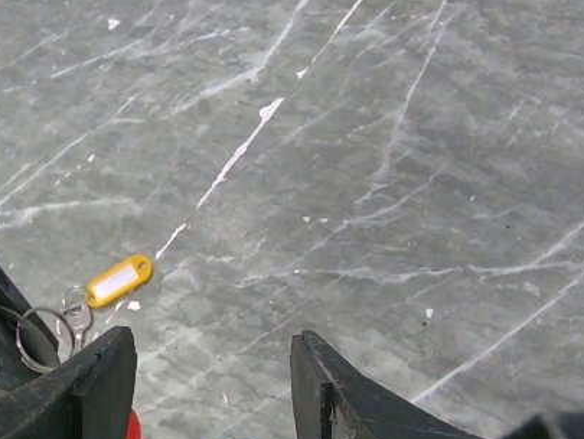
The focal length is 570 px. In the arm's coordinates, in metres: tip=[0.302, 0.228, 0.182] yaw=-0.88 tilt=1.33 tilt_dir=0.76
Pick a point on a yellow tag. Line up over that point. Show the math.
Yellow tag: at (131, 270)
Spot straight below the gripper: (318, 435)
Offset right in the picture ~ -0.114 m
Offset up in the picture ~ 0.107 m
Picture right, in the arm's axes = (cos(yaw), sin(yaw)) = (cos(-0.88), sin(-0.88)) = (0.637, -0.771)
Picture up, in the arm's axes = (-sin(yaw), cos(yaw)) = (0.771, 0.637)
Move = offset right * picture right + offset up * picture up = -0.114 * (0.637, -0.771) + 0.107 * (0.771, 0.637) = (0.010, 0.156) m
New position = tip + move = (0.302, 0.228) + (0.010, 0.156) = (0.312, 0.384) m
Distance to move = sqrt(0.010**2 + 0.156**2) = 0.156 m
Already lined up (within 0.02 m)? 0.156 >= 0.02, so no
